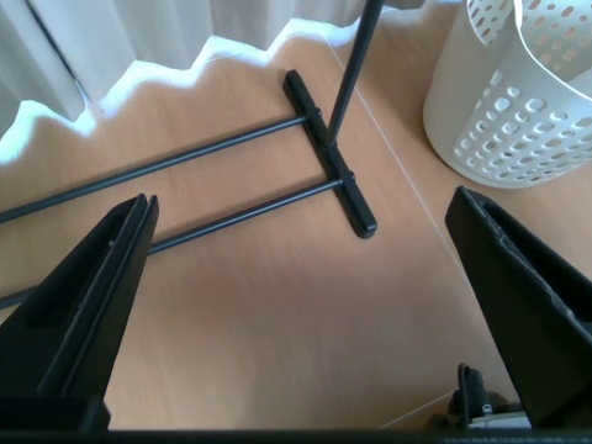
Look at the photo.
From the camera's viewpoint, the closer of the spot at pixel [318, 300] and the spot at pixel [381, 96] is the spot at pixel [318, 300].
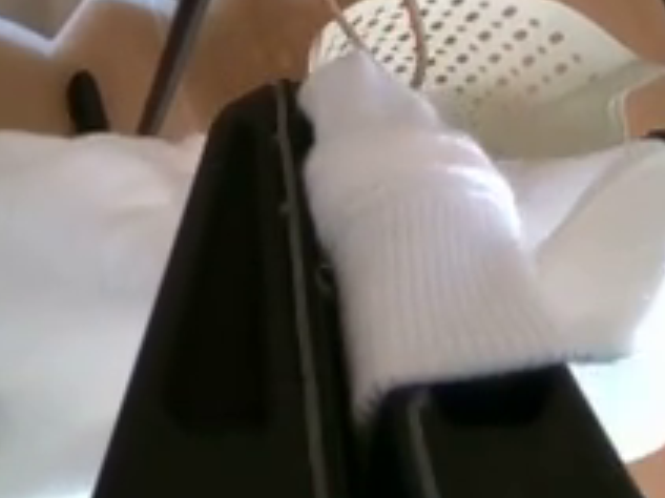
From the camera's viewpoint, the closer of the spot at pixel [631, 80] and the spot at pixel [225, 42] is the spot at pixel [631, 80].
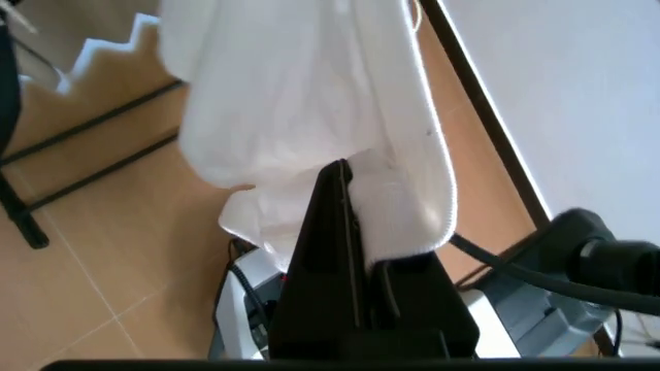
From the camera's viewpoint, the closer of the spot at pixel [593, 238] and the spot at pixel [551, 103] is the spot at pixel [593, 238].
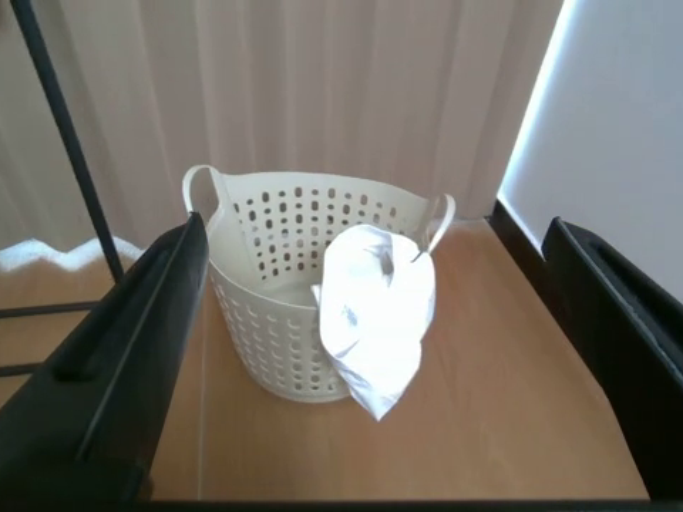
From the camera's viewpoint, the closer of the spot at pixel [379, 242] and the spot at pixel [463, 279] is the spot at pixel [379, 242].
